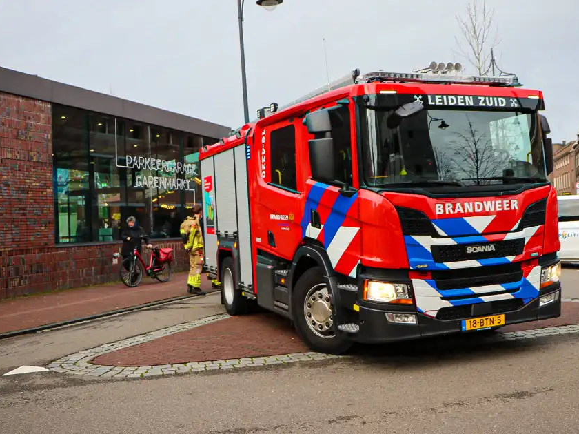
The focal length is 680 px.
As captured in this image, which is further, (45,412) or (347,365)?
(347,365)

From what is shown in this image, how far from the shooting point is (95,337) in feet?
30.4

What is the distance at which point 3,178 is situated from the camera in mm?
14454

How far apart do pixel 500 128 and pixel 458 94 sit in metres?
0.54

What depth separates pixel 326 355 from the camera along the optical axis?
7.06m

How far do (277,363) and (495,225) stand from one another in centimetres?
254

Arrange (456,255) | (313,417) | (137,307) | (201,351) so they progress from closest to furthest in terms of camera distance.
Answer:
(313,417) < (456,255) < (201,351) < (137,307)

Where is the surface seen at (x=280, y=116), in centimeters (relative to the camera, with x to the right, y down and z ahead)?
(-10, -118, 795)

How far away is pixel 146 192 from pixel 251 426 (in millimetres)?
15405

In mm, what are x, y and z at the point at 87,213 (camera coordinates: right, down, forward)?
(-4975, -77, 16997)

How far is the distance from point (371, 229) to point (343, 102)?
1276 mm

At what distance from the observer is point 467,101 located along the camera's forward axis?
21.4ft

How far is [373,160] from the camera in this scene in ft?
20.2

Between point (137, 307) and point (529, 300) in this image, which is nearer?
point (529, 300)

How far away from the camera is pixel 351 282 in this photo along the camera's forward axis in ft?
21.2

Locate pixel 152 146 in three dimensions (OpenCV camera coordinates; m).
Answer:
(-3.98, -2.06, 19.97)

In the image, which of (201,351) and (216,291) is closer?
(201,351)

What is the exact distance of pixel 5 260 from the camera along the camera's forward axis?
14372mm

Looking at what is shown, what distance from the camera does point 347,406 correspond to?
5.08 metres

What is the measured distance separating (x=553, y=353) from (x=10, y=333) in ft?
24.3

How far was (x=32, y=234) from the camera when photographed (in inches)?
592

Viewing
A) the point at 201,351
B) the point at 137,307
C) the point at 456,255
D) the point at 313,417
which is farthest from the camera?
the point at 137,307

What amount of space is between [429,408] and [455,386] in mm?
739
